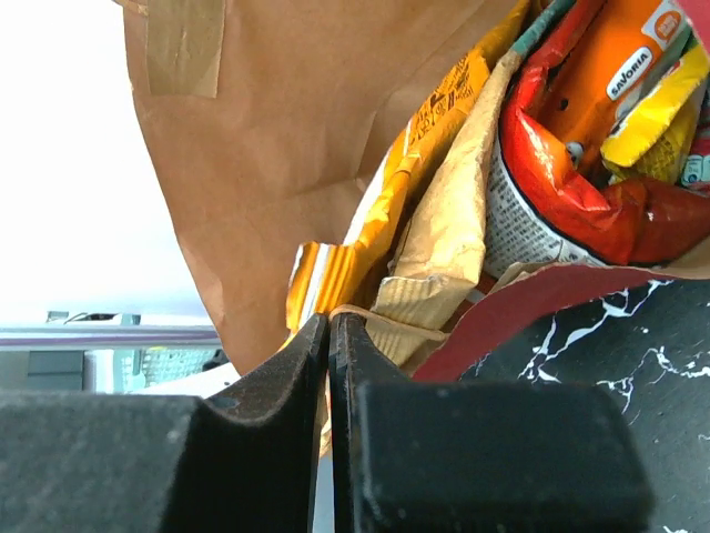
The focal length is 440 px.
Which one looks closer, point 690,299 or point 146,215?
point 690,299

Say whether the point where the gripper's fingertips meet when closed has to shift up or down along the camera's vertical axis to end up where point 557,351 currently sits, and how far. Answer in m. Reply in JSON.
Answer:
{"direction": "down", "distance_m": 0.046}

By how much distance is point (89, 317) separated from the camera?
2.269 ft

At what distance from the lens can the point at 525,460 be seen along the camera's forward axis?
31mm

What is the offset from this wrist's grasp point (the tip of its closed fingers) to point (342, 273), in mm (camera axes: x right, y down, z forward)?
(3, -16, 15)

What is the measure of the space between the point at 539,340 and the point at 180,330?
577mm

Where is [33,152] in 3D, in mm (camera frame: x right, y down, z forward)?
(-363, -133, 487)

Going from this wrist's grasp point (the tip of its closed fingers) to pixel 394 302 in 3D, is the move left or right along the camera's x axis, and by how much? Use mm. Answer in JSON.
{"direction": "right", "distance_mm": 22}

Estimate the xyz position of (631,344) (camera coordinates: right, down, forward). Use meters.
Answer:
(0.188, 0.050, 0.295)

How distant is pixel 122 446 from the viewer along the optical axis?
0.031m

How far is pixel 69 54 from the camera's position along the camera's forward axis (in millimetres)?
435

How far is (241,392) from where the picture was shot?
0.078 meters

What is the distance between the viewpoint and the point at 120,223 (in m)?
0.588

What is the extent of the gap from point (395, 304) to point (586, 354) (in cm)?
23.2

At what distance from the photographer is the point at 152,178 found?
0.558m

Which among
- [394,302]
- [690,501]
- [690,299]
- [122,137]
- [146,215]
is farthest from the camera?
[146,215]

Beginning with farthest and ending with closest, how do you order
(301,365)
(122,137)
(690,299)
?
1. (122,137)
2. (690,299)
3. (301,365)

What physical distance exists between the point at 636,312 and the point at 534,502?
0.320 meters

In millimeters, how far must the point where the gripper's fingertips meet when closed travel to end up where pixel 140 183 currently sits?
505

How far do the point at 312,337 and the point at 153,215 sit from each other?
0.560m

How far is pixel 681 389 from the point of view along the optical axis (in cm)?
26.9

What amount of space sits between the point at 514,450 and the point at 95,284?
0.735 m

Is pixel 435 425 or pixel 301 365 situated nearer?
pixel 435 425

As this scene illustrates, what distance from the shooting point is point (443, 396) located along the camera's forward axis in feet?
0.112

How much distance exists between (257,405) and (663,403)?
30.3 cm

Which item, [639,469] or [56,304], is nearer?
[639,469]

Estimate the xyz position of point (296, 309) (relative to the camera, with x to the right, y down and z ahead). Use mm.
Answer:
(-24, 16, 178)
